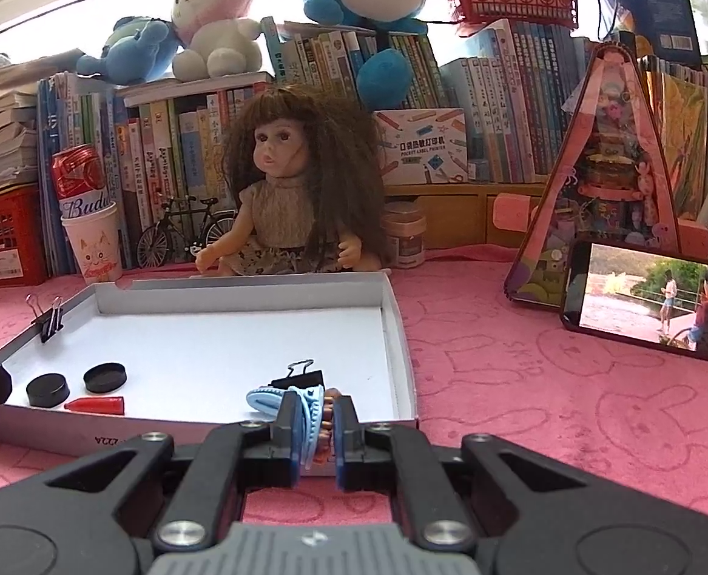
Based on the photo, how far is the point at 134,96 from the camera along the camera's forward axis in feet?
1.740

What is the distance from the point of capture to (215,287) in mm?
417

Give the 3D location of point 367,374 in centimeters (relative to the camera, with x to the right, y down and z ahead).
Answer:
(1.0, 6.0, 30.9)

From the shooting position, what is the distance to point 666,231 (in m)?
0.326

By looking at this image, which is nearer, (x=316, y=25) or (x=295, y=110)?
(x=295, y=110)

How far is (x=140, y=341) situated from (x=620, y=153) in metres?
0.458

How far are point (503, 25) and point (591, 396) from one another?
49.9 centimetres

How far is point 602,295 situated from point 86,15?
0.947 m

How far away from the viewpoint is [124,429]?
8.07 inches

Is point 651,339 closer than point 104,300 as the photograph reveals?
Yes

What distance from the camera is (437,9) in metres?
0.617

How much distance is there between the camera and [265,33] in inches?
21.70

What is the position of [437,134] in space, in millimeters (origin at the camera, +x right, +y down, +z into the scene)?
(108, -194, 549)

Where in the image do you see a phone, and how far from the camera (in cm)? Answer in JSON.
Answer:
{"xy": [653, 300], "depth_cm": 32.1}

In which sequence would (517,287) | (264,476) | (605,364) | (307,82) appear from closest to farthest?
(264,476) → (605,364) → (517,287) → (307,82)

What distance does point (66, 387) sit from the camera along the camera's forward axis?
0.273 m

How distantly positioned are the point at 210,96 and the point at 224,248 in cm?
23.4

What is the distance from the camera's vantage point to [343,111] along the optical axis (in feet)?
1.519
